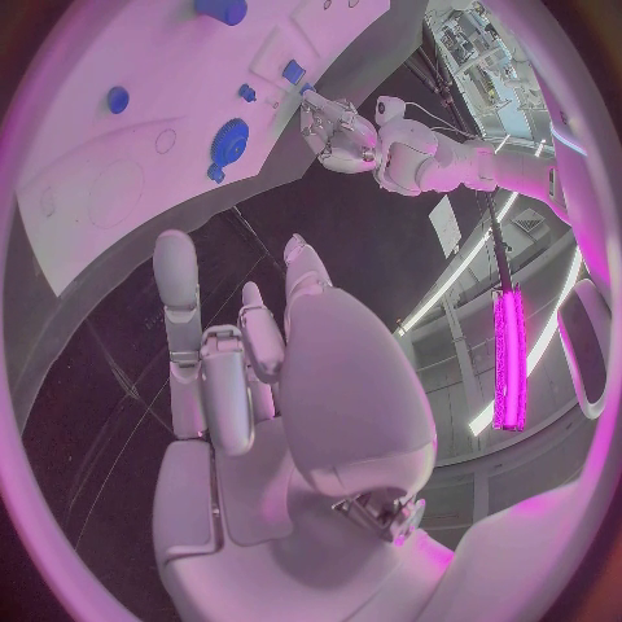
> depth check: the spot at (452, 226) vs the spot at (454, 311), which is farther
The spot at (454, 311) is the more distant one.
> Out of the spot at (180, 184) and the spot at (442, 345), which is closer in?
Looks like the spot at (180, 184).
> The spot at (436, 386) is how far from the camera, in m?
Maybe 2.27 m.
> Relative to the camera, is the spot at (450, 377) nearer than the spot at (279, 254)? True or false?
false
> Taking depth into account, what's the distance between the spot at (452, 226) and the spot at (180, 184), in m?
I get 1.49 m.
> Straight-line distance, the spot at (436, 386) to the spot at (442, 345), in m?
Straight line: 0.55 m.
